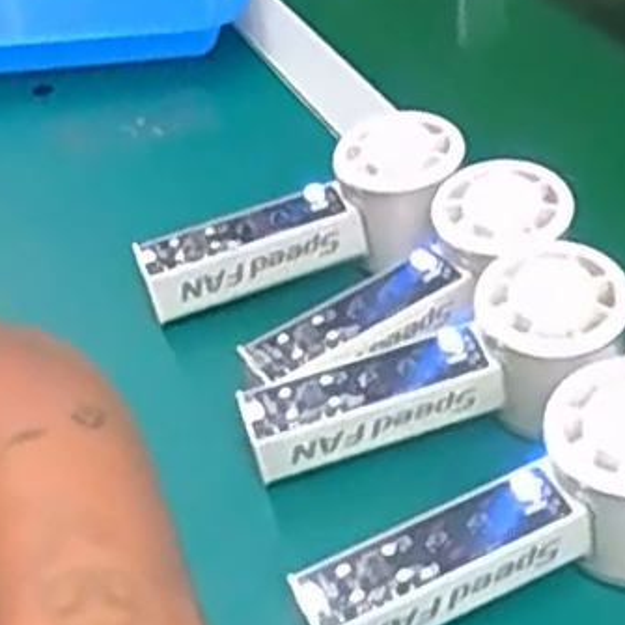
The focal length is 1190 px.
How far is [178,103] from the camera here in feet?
2.219

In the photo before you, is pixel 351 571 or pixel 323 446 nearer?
pixel 351 571

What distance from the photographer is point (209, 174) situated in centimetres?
64.1

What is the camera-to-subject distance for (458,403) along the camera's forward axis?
0.450 metres

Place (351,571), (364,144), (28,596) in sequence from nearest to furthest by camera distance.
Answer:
(28,596) < (351,571) < (364,144)

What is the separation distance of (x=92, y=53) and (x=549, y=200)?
1.125 feet

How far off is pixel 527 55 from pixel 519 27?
2.1cm

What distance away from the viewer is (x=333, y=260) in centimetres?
53.5

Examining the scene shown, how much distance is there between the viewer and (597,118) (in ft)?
2.554

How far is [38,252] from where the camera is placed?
63.6 cm

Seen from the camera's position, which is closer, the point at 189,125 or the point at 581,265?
the point at 581,265

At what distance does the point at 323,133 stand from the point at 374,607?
13.20 inches

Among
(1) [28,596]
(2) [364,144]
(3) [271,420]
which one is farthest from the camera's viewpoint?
(2) [364,144]

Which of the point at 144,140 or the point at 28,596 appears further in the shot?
the point at 144,140

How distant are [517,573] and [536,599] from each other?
0.027 metres

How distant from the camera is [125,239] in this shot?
2.079 feet

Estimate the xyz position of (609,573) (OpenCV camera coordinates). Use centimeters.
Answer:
(10.2, 8.9, 40.9)

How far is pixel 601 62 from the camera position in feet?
2.458

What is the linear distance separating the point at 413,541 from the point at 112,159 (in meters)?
0.351

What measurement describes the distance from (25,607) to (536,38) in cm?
61.5

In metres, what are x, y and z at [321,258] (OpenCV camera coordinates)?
(0.004, -0.024, 0.530)

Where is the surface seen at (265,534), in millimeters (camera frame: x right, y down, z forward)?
(-17, 82, 446)

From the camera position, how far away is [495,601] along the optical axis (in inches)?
16.10
